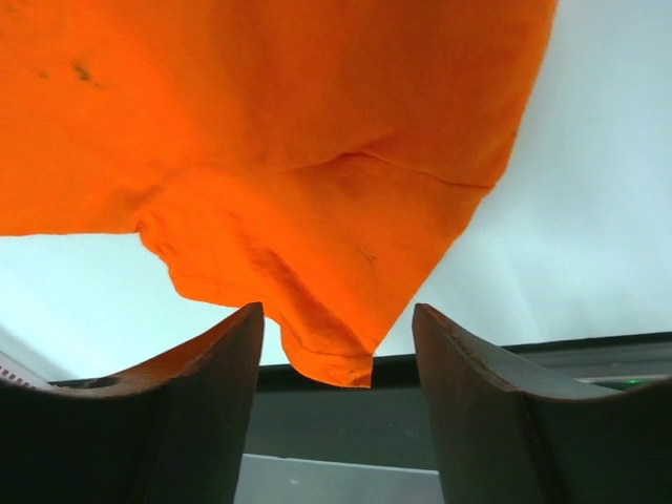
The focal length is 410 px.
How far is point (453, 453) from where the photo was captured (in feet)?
0.352

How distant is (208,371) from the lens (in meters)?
0.094

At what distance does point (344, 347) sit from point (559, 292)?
0.131 metres

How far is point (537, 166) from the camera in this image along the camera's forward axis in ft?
0.575

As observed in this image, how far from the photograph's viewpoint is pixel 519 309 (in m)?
0.236

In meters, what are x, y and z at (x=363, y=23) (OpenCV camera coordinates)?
(0.008, -0.083, 0.145)

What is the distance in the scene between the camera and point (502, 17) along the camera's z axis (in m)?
0.127

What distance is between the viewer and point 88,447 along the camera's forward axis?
53 millimetres

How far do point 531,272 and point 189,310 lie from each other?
0.275 m

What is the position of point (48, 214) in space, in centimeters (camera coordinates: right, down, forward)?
(-22.3, -2.7, 29.5)

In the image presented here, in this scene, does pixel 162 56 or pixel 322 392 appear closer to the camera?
pixel 162 56

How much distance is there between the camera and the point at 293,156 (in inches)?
7.41

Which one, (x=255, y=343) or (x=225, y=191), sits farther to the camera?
(x=225, y=191)

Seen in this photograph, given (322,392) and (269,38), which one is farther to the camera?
(322,392)

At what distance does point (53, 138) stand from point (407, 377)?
286mm

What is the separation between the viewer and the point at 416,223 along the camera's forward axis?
195 millimetres

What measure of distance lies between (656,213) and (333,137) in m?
0.146

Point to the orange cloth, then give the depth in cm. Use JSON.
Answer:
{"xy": [316, 138], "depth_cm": 17.8}
